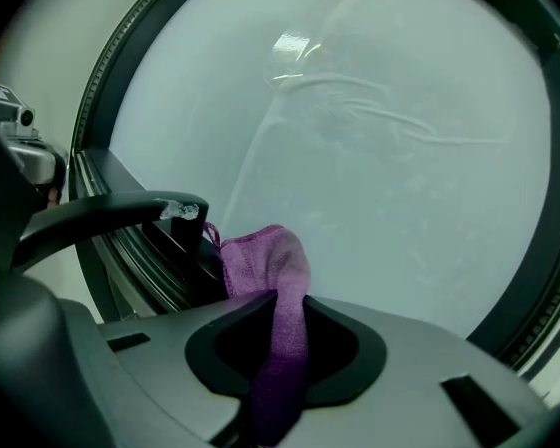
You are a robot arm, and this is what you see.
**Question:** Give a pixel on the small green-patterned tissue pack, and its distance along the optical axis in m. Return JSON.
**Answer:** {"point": null, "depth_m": null}

**Question:** Where in the image do you see the cloth, and how far from the camera (in m)? Return JSON.
**Answer:** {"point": [266, 260], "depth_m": 0.115}

